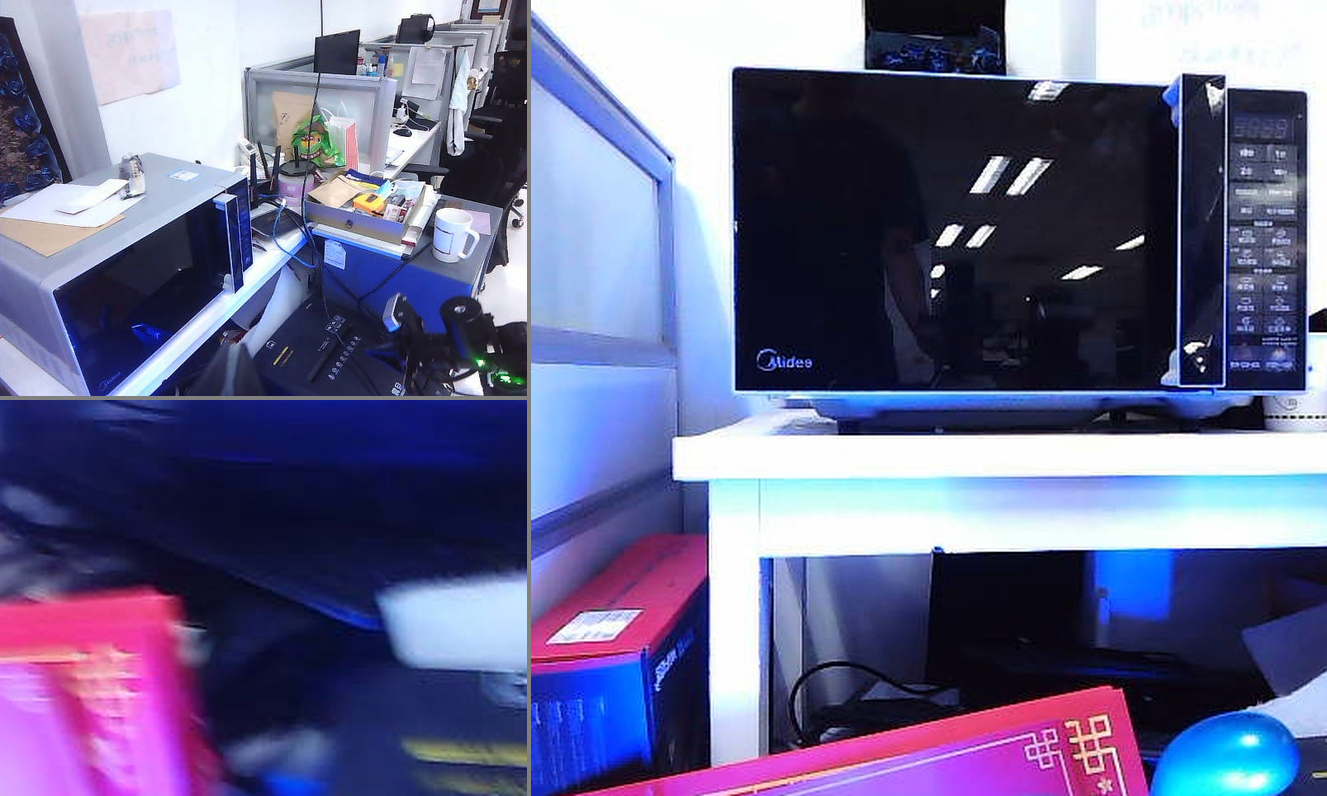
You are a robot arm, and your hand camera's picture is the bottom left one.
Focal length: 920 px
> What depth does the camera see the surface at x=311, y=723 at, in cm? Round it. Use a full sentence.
The range from the camera to the surface at x=311, y=723 is 65 cm.
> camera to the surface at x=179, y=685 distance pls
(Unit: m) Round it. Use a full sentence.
Looking through the camera, the surface at x=179, y=685 is about 0.47 m away.
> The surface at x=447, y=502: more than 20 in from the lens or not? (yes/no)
yes
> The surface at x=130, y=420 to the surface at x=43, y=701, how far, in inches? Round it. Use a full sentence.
The distance from the surface at x=130, y=420 to the surface at x=43, y=701 is 16 in.
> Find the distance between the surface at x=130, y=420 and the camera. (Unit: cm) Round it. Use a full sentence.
The estimated depth of the surface at x=130, y=420 from the camera is 81 cm.
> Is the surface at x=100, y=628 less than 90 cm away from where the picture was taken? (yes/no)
yes
